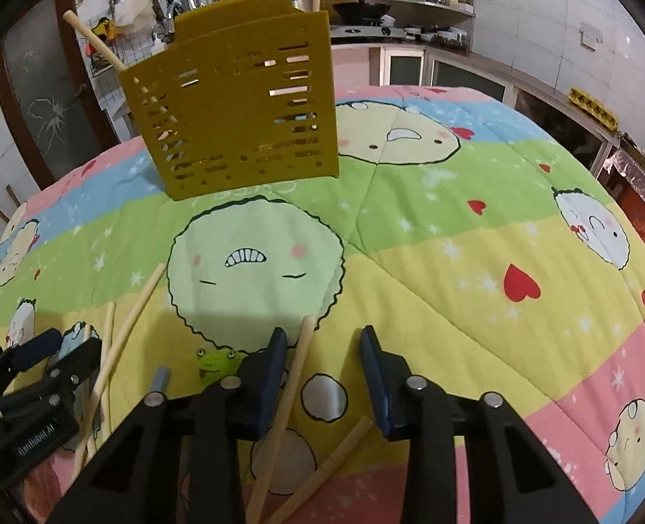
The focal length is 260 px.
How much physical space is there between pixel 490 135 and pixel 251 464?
1.144 feet

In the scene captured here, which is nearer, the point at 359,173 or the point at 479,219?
the point at 479,219

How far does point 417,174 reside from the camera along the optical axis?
0.612ft

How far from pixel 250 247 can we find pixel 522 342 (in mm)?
167

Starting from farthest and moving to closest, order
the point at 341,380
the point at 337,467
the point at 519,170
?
the point at 519,170
the point at 341,380
the point at 337,467

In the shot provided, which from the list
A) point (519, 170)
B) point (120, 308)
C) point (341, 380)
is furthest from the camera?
point (519, 170)

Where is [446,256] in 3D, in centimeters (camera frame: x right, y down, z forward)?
(7.2, -0.4, 14.1)

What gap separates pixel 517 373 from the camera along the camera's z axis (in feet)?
0.317

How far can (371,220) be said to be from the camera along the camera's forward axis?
16.5 cm

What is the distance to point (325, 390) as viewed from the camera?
107mm

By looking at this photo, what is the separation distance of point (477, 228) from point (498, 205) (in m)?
0.036

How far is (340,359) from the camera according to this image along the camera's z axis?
11.5 cm

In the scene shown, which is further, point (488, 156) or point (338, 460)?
point (488, 156)

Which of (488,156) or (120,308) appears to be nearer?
(120,308)

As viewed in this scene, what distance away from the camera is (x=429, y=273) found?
0.137 metres

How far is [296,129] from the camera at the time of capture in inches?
6.74

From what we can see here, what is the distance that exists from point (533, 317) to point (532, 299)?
0.44 inches

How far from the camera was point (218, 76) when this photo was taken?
0.131 m

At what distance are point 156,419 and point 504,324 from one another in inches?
6.14

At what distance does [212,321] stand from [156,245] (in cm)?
8.5

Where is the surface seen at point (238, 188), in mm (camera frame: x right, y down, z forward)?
(-69, -61, 203)

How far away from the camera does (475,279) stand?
0.424 ft

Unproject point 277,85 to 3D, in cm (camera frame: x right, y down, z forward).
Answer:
(-2.9, -11.6, 14.3)
